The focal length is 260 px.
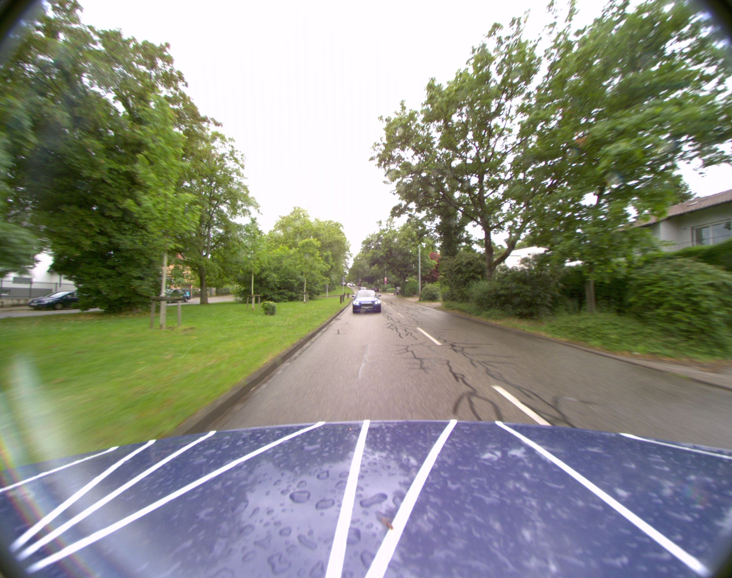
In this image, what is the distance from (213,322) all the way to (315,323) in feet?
15.6

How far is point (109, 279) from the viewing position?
12.7m

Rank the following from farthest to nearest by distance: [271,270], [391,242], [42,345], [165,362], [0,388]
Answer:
[391,242]
[271,270]
[42,345]
[165,362]
[0,388]

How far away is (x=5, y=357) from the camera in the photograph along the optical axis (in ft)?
18.2

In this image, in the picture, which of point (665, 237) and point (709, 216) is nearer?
point (709, 216)

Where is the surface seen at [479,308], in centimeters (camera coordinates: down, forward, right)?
(92, 1401, 613)

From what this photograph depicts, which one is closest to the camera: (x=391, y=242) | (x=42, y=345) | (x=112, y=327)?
(x=42, y=345)

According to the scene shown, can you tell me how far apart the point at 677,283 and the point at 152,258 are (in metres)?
19.7

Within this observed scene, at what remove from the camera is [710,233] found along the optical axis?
17134 millimetres

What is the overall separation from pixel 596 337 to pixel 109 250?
20094 mm

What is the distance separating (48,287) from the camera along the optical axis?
28462 mm

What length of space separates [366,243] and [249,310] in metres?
28.3

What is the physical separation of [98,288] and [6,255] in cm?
975

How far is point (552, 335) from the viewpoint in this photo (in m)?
8.64

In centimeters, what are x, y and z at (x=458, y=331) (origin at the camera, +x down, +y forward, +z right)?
(154, 988, 351)

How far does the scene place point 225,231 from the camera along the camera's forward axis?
2334cm

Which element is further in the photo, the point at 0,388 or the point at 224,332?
the point at 224,332

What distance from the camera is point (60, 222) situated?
10.7m

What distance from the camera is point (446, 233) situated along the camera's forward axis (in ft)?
69.5

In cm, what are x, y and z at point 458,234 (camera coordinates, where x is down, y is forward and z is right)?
(-467, 2101, 743)

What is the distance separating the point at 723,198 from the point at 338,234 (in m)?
42.2

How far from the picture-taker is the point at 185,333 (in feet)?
27.7

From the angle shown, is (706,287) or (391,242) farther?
(391,242)
